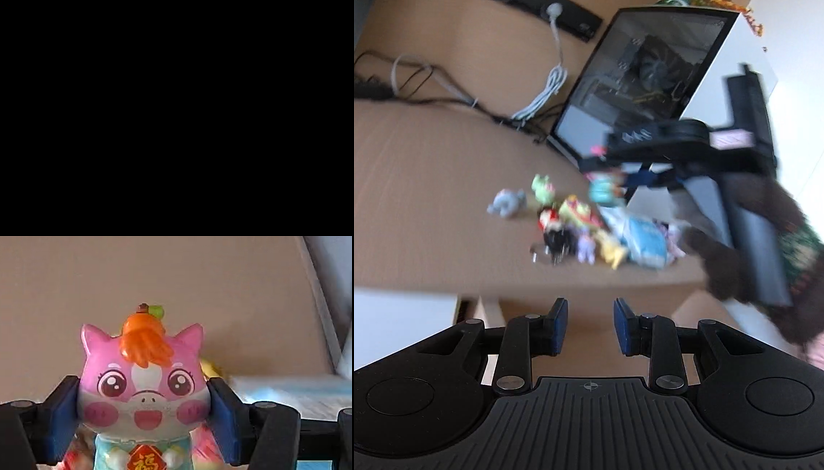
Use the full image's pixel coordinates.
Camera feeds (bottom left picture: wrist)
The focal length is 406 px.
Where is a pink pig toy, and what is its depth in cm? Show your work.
Pixel: (143, 402)
Edges: (78, 401), (210, 401)
Size in pixels = 210 − 78 = 132 px
Actual size ≈ 4.0 cm
Depth = focal length × actual size / size in pixels = 406 × 4.0 / 132 = 12.3 cm
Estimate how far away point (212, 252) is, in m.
0.40
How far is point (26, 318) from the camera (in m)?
0.36
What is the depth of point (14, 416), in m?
0.09
